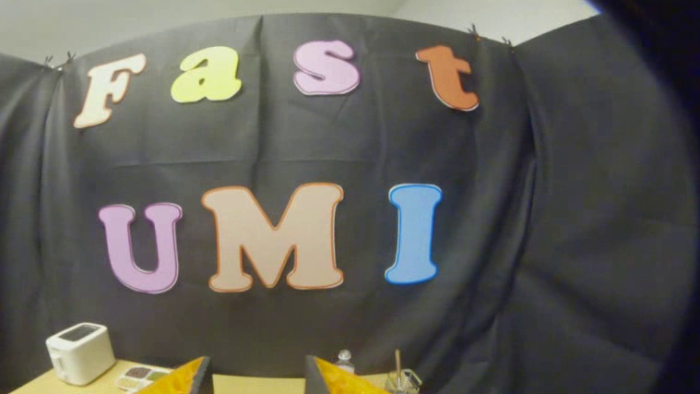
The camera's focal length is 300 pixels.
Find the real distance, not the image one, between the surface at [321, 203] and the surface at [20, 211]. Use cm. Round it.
102 centimeters
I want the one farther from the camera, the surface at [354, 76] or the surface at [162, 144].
the surface at [354, 76]
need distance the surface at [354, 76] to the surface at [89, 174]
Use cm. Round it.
89 centimeters
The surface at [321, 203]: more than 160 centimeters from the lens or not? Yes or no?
no
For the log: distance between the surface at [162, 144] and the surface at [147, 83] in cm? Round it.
28 centimeters
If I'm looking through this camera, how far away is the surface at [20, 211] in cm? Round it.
52 centimeters
